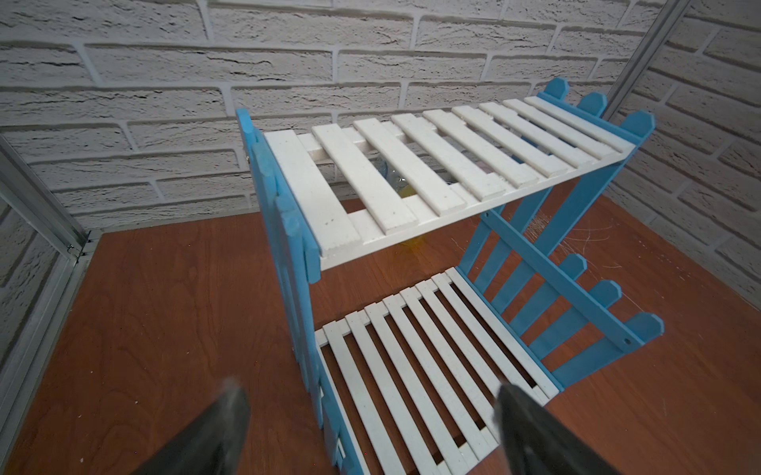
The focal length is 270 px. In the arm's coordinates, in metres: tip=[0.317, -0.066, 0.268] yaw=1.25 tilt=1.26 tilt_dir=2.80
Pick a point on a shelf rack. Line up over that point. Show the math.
Shelf rack: pixel (559, 144)
Spot straight below the gripper: (361, 457)
Error right in the picture ≈ 0.138 m
Error up in the picture ≈ 0.162 m
Picture right, in the arm's axes = (cos(yaw), sin(yaw)) = (cos(1.25), sin(1.25)) = (0.315, 0.949)
Picture up, in the arm's axes = (-sin(yaw), cos(yaw)) = (-0.949, 0.315)
Move = error right · picture right + error up · picture up = 0.138 · (0.315, 0.949) + 0.162 · (-0.949, 0.315) = (-0.110, 0.182) m
Target = tip + move = (0.317, -0.066) + (-0.110, 0.182) = (0.207, 0.116) m
Distance to move = √((-0.110)² + 0.182²) = 0.213 m
Lined up to begin with (within 0.02 m)? 0.213 ≥ 0.02, so no
